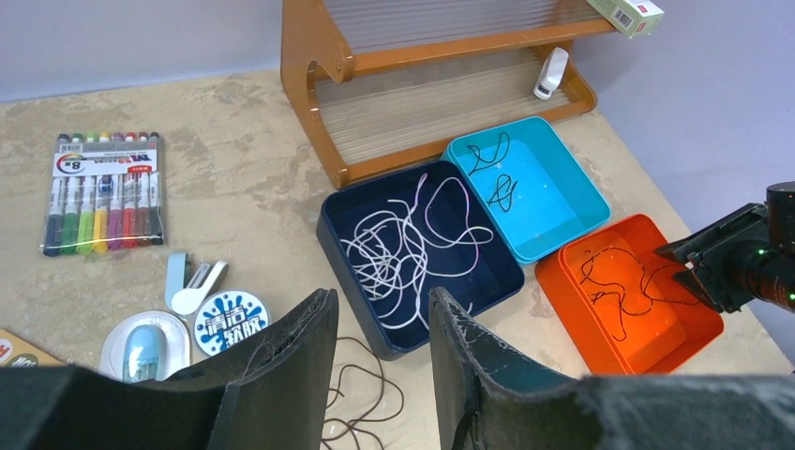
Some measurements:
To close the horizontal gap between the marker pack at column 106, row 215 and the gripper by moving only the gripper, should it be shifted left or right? left
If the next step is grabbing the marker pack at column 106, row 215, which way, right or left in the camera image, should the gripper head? left
